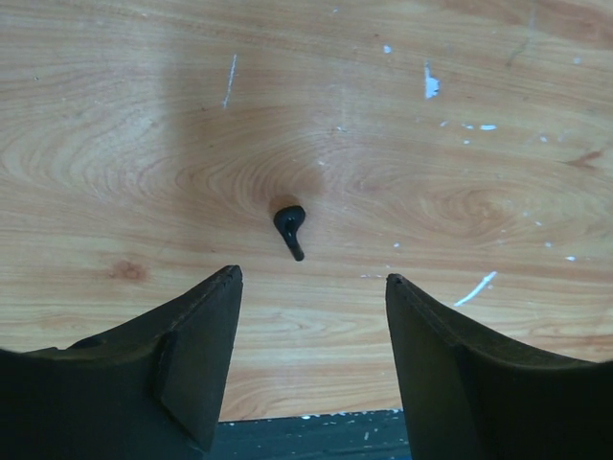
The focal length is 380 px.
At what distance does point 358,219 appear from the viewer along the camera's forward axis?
0.20m

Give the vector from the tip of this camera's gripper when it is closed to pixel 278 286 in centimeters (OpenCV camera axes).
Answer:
(-1.8, 1.1, 6.0)

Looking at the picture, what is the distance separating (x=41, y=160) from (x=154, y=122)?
0.05m

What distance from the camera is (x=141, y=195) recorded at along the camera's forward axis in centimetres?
17.0

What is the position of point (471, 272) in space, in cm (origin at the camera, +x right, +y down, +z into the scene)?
(10.1, 2.5, 23.7)

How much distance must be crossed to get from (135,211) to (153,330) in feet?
0.34

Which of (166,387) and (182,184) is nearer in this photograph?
(166,387)

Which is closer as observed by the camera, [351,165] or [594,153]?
[351,165]

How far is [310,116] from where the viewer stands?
0.564ft

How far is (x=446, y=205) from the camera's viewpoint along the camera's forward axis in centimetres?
21.0

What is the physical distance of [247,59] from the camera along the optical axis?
0.16m

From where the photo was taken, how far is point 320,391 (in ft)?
0.84

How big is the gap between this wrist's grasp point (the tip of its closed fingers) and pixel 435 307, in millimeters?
57

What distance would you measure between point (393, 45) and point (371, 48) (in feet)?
0.03

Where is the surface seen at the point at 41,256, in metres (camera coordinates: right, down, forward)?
(-0.126, 0.011, 0.172)

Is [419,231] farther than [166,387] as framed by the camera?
Yes

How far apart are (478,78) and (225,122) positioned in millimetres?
124

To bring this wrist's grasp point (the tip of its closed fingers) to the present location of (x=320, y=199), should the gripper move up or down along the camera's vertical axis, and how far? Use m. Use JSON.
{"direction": "up", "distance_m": 0.036}

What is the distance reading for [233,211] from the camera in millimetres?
184

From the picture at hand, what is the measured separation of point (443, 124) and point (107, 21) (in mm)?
154

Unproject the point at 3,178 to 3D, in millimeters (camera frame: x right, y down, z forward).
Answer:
(-129, -23, 155)

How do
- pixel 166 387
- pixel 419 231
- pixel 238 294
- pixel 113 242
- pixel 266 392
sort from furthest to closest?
pixel 266 392 > pixel 419 231 > pixel 113 242 > pixel 238 294 > pixel 166 387

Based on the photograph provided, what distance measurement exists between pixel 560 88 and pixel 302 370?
21.9 cm

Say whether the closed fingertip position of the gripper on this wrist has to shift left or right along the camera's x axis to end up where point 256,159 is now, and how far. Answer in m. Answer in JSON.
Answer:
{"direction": "left", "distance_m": 0.026}

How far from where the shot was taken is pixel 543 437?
52mm

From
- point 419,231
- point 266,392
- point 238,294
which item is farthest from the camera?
point 266,392

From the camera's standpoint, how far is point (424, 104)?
0.18 m
